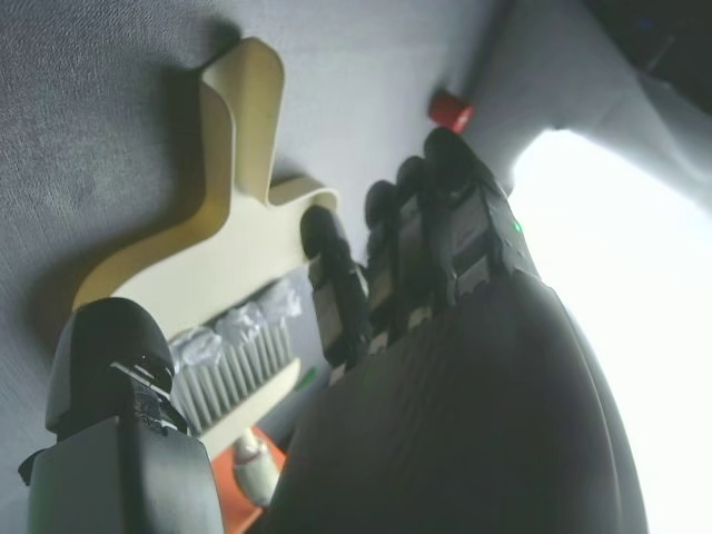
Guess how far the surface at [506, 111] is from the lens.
14.6 inches.

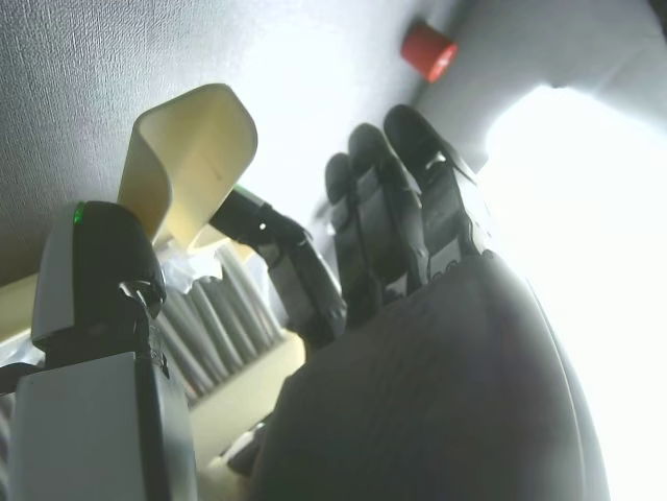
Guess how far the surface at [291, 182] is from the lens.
10.5 inches.

